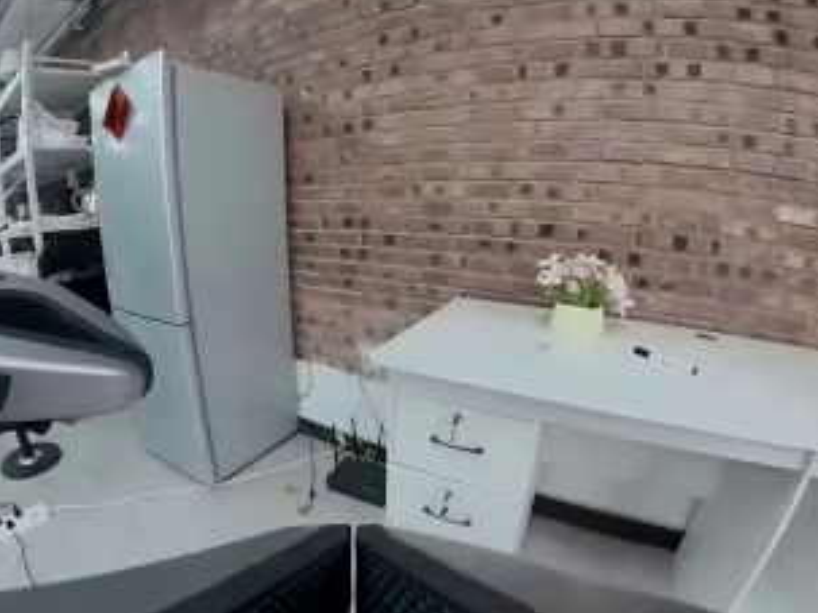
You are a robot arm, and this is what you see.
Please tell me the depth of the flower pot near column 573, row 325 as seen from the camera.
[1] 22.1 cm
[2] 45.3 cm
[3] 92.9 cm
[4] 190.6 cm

[3] 92.9 cm

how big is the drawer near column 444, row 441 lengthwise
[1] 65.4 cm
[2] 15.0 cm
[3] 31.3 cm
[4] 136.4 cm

[3] 31.3 cm

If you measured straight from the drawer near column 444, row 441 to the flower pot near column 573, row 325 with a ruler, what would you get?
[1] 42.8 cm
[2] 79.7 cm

[1] 42.8 cm

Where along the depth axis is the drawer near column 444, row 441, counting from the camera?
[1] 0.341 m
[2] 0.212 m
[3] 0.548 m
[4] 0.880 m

[4] 0.880 m

